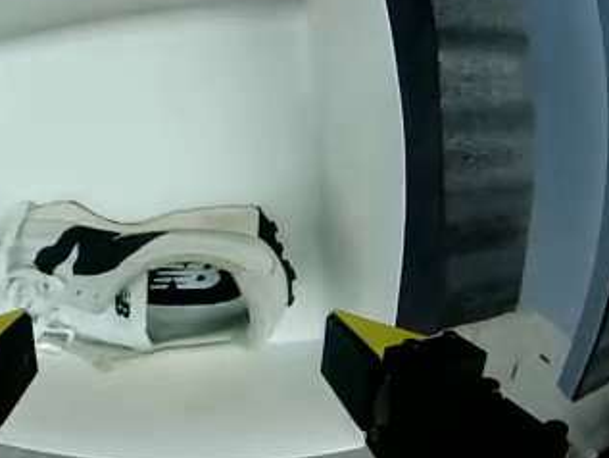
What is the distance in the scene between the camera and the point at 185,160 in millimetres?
304

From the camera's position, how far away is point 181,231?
0.274 metres

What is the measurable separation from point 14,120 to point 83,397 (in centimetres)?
23.4

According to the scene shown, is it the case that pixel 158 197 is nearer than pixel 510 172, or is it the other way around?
pixel 158 197

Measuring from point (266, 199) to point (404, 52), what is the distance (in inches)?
6.81

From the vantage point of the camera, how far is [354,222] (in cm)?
26.8

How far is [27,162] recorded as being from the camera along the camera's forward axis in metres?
0.276

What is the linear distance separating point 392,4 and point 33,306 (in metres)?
0.372

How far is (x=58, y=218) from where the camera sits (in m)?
0.277

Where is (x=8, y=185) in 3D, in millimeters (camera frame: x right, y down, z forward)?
(-248, -30, 277)

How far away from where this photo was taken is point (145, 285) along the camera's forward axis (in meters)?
0.238

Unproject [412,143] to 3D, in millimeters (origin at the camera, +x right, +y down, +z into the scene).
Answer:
(97, -70, 344)

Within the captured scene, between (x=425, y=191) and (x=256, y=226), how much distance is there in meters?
0.158

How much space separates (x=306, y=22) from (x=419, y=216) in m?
0.195

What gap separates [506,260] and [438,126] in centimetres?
17.2

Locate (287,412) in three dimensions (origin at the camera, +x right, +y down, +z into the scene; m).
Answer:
(-0.004, 0.130, 0.270)

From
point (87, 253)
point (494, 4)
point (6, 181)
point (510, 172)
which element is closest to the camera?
point (87, 253)

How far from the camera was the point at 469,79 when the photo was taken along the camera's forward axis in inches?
13.43

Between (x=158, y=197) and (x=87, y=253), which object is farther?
(x=158, y=197)

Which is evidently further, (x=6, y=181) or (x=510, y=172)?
(x=510, y=172)

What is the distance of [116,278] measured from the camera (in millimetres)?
230

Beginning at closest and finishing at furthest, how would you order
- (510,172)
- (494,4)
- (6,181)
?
1. (6,181)
2. (494,4)
3. (510,172)

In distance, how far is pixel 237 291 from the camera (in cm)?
30.0
